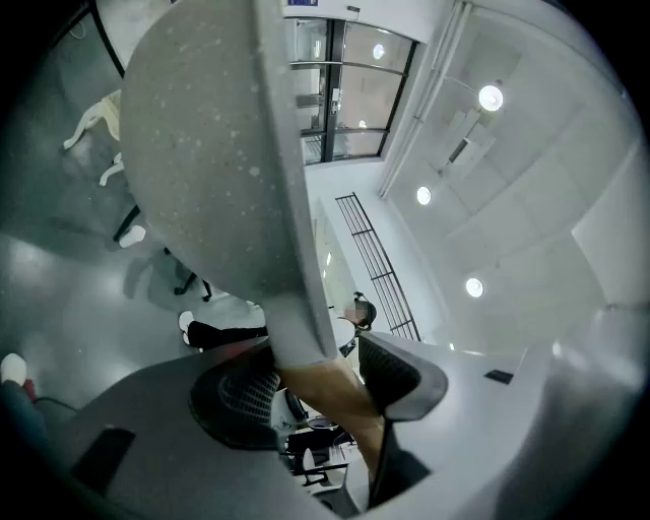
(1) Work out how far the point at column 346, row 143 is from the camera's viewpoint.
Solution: 348.1 cm
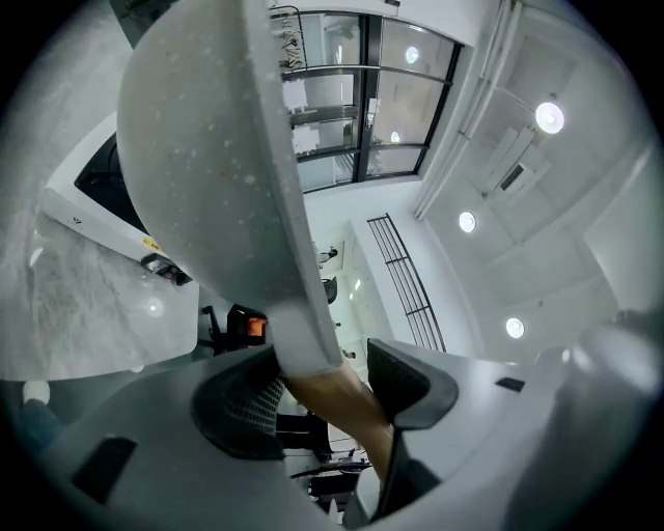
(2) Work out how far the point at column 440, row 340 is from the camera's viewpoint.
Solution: 316.8 cm
